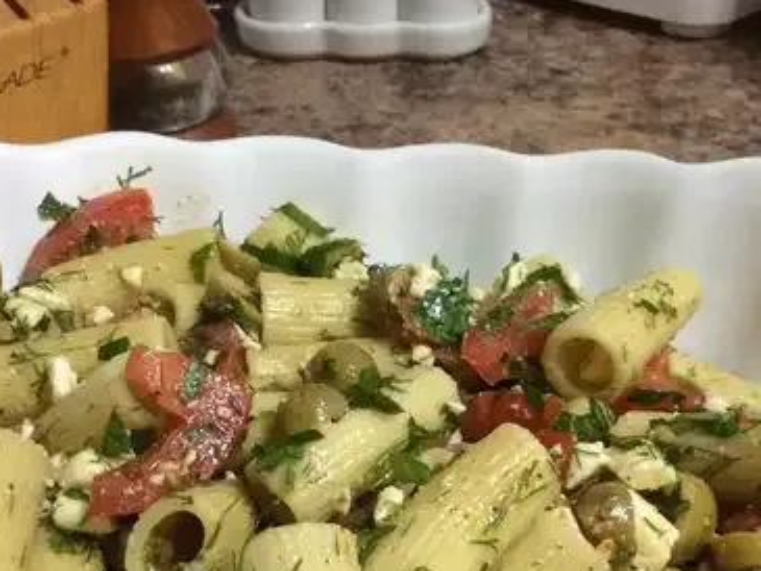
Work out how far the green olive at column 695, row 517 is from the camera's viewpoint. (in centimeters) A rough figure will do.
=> about 43 centimeters
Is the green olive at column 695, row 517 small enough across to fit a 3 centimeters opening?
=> yes
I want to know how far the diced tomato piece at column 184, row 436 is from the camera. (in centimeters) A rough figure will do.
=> about 43 centimeters
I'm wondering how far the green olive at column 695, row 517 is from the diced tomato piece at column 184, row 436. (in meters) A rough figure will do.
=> about 0.10 meters
